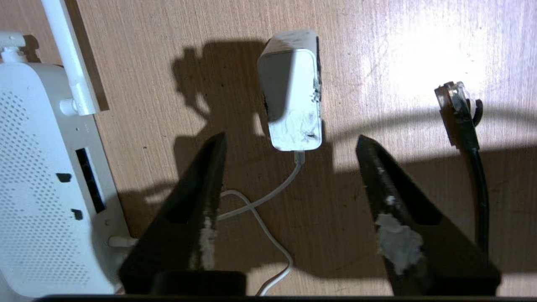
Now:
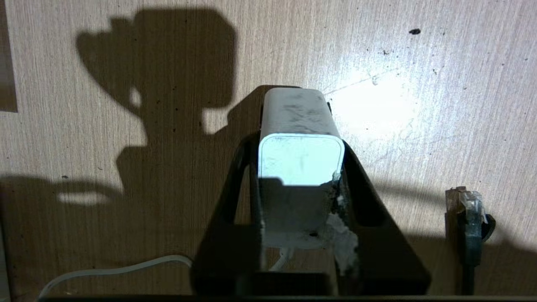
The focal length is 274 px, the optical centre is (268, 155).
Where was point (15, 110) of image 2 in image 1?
[107, 108]
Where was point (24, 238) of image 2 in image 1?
[131, 196]
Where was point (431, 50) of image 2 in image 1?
out of view
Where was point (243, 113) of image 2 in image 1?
[250, 68]
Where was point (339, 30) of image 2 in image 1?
out of view
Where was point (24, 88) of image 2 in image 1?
[109, 92]
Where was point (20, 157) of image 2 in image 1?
[117, 140]
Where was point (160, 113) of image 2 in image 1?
[194, 85]
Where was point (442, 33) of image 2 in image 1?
out of view
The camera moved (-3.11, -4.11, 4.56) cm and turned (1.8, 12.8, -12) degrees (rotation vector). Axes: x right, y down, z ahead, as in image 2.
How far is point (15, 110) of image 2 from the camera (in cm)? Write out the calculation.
Same point in image 1: (107, 108)
Lens distortion: small
Corrected for the turn = (107, 108) rotated by (-1.8, -12.8, 12) degrees = (29, 64)
Disparity in y = 64 - 110 = -46 px
Pixels from centre = 64 - 155 = -91 px
Depth = (focal length * move down - pixels from centre * move ahead) / disparity = (274 * (-4.11) - (-91) * 4.56) / (-46) = (-1126.14 - (-414.96)) / (-46) = -711.18 / (-46) = 15.5 cm
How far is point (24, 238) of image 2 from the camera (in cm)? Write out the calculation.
Same point in image 1: (131, 196)
Lens distortion: small
Corrected for the turn = (131, 196) rotated by (-1.8, -12.8, 12) degrees = (35, 171)
Disparity in y = 171 - 238 = -67 px
Pixels from centre = 171 - 155 = 16 px
Depth = (focal length * move down - pixels from centre * move ahead) / disparity = (274 * (-4.11) - 16 * 4.56) / (-67) = (-1126.14 - 72.96) / (-67) = -1199.1 / (-67) = 17.9 cm
